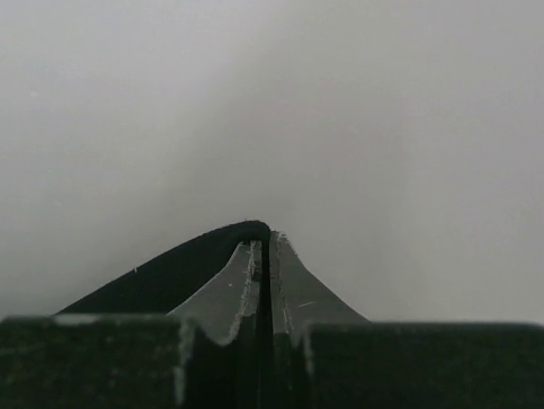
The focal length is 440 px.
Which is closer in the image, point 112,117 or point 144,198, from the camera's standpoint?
point 112,117

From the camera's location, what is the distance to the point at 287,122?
25.3cm

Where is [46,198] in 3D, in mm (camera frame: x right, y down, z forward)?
(-145, -4, 282)

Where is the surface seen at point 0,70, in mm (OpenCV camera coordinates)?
(-147, -73, 233)

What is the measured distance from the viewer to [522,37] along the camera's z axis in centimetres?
23.5

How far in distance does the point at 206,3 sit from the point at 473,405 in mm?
227

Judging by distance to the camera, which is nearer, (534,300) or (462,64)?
(462,64)

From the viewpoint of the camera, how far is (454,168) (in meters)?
0.271

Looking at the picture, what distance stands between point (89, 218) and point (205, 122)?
107 millimetres

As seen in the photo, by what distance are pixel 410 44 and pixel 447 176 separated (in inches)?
3.40

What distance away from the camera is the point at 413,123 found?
255 millimetres

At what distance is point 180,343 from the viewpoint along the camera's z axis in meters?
0.035

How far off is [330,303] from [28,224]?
0.892ft

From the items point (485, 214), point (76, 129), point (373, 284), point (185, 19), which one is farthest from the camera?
point (373, 284)

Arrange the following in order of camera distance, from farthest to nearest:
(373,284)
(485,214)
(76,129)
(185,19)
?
(373,284) → (485,214) → (76,129) → (185,19)

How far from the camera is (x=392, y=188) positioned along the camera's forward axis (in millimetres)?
278

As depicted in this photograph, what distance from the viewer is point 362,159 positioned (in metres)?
0.266

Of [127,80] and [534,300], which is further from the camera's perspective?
[534,300]

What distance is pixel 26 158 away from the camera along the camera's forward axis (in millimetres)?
264

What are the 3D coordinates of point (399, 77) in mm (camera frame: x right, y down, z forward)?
(71, -71, 242)

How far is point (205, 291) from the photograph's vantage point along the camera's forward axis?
9.4 cm

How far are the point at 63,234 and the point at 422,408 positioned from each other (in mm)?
310

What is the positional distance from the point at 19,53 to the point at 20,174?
0.077 meters
